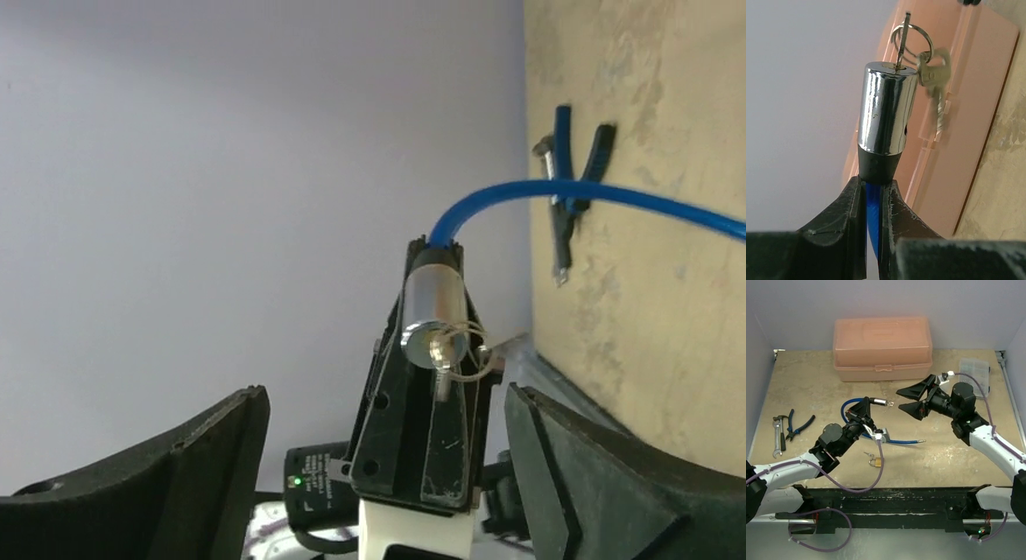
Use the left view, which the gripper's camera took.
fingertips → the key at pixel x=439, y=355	45 millimeters
